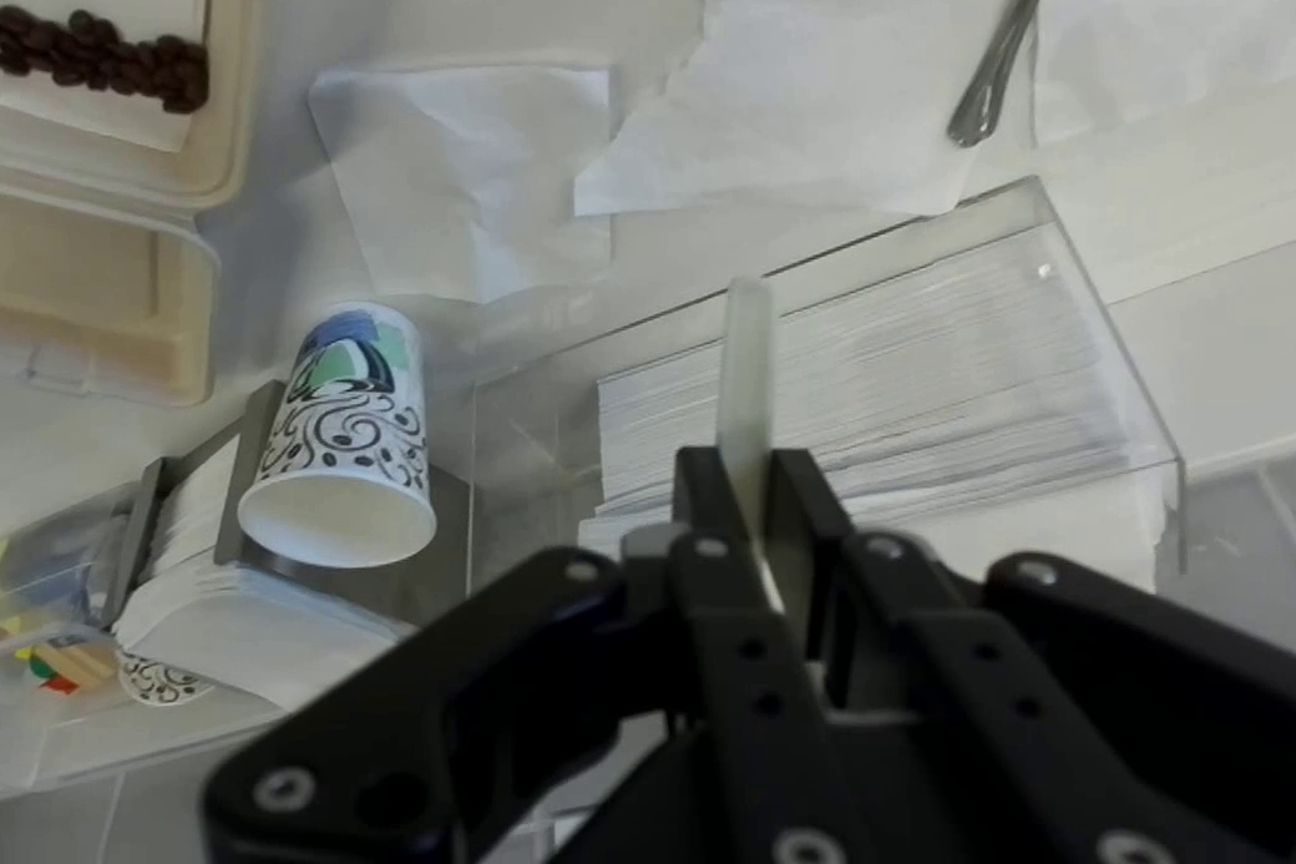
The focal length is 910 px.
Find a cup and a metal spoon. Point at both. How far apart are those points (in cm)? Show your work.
Cup: at (333, 510), depth ≈ 42.2 cm
Metal spoon: at (975, 120), depth ≈ 38.9 cm
Difference across the image ≈ 32.9 cm
Depth difference = 42.2 − 38.9 = 3.3 cm
Total distance = √(difference across the image² + depth difference²) = √(32.9² + 3.3²) = 33.1 cm
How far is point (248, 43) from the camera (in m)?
0.322
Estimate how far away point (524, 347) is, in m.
0.500
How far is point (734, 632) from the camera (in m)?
0.100
